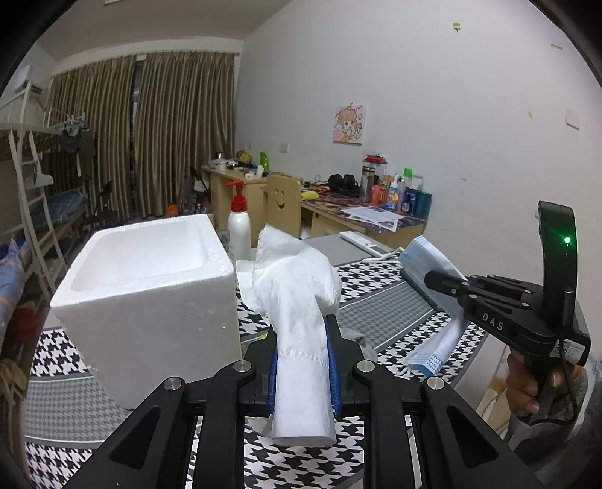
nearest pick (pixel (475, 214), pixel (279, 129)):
pixel (475, 214)
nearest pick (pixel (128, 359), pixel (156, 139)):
pixel (128, 359)
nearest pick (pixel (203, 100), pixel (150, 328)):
pixel (150, 328)
